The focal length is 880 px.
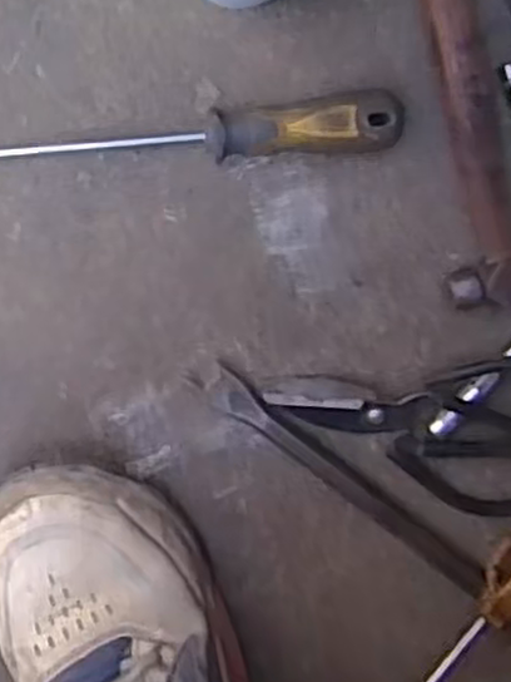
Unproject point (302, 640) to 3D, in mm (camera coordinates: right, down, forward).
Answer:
(25, 168, 559)

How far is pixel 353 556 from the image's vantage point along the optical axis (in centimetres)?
55.1

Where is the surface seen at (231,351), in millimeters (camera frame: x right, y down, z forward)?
(-15, 4, 504)

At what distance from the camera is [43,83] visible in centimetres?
43.8

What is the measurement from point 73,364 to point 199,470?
0.312 ft

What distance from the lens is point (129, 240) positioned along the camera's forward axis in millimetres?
472

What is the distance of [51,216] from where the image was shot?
0.457m

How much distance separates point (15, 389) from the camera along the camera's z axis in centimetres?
47.9

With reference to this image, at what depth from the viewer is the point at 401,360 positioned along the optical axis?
526 millimetres

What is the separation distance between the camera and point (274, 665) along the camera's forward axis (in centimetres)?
55.8

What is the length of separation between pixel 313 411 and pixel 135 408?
10.0cm

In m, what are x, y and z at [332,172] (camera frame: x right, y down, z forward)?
(0.043, -0.094, 0.485)

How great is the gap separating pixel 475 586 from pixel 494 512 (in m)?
0.042

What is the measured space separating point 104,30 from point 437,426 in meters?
0.290

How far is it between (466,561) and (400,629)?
0.187ft

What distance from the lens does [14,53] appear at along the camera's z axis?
0.431 m

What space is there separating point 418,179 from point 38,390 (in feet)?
0.797

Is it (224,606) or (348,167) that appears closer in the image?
(348,167)

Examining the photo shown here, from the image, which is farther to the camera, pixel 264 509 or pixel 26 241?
pixel 264 509

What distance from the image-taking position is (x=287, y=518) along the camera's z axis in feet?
1.770
